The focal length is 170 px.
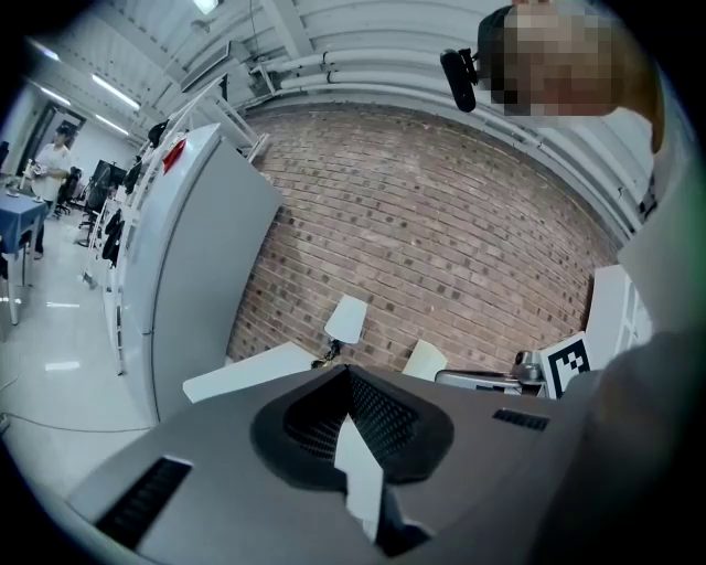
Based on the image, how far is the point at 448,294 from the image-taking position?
2.484ft

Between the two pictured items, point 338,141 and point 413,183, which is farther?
point 338,141

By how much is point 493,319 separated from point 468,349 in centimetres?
20.5

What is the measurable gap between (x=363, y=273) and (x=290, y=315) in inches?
18.58

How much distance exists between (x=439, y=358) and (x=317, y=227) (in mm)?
871

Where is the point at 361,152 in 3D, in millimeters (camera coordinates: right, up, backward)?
(58, 842, -916)

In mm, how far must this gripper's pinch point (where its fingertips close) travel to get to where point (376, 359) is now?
771

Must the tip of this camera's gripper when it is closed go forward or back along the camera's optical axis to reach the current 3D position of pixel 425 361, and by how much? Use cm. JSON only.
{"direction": "forward", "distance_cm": 45.0}

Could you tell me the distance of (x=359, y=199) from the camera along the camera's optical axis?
0.888 metres

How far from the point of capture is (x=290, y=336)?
35.27 inches

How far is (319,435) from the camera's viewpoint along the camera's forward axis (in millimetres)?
75

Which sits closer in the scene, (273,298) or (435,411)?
(435,411)

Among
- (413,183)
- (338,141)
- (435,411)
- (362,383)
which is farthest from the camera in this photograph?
(338,141)

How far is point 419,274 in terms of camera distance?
79.2 centimetres

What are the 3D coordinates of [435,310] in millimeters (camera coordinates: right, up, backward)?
(406, -135, -763)

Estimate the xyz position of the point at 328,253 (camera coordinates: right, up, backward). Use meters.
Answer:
(-0.131, 0.163, -0.894)

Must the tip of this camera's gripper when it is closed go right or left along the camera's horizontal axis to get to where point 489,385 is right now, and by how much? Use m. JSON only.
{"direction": "right", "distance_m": 0.134}

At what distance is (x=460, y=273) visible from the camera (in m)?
0.754

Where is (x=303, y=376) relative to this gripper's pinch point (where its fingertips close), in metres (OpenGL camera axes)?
(-0.036, -0.002, 0.021)

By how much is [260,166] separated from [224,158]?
2.560 ft

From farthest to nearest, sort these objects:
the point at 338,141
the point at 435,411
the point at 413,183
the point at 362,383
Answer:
the point at 338,141 → the point at 413,183 → the point at 362,383 → the point at 435,411

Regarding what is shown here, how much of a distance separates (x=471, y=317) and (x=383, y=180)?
886 millimetres

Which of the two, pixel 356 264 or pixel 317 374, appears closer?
pixel 317 374

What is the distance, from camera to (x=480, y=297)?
0.724 m

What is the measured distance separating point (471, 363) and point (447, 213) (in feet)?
2.621

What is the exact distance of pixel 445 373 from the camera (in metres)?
0.163

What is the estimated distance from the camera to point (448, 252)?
773 millimetres
